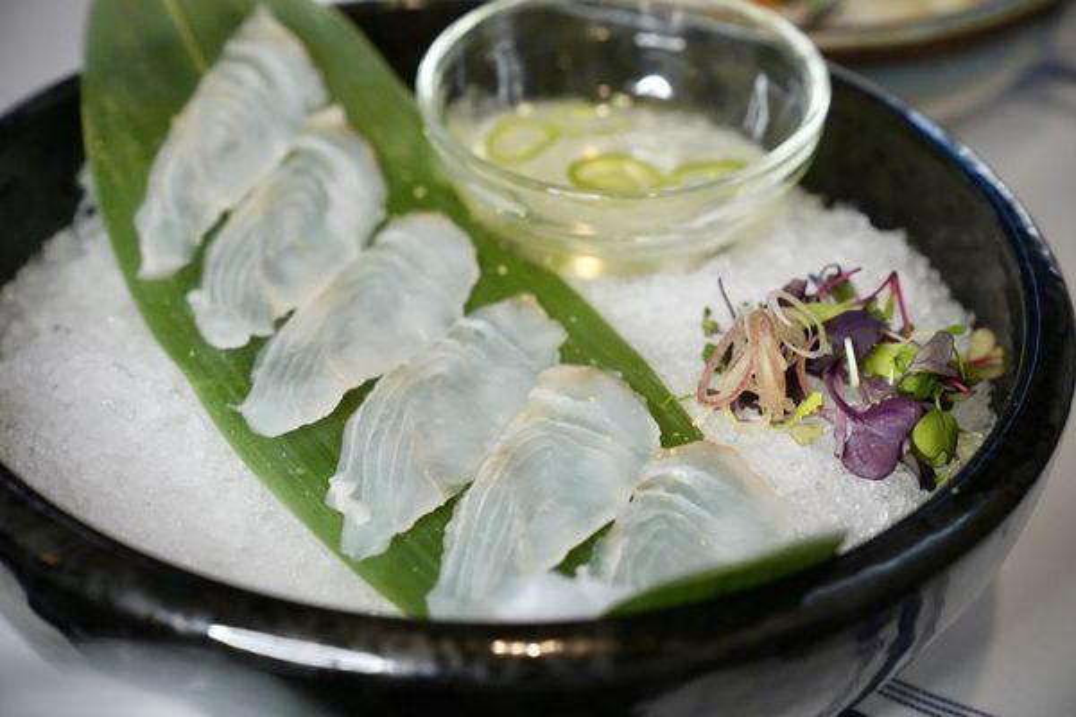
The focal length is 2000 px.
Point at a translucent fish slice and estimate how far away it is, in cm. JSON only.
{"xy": [225, 140], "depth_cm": 48.9}
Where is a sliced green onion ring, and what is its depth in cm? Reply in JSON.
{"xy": [614, 172], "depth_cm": 50.7}
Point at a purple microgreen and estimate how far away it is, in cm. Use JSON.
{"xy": [872, 431], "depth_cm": 41.4}
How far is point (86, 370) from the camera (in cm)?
44.4
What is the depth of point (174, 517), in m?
0.405
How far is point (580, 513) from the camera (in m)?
0.391
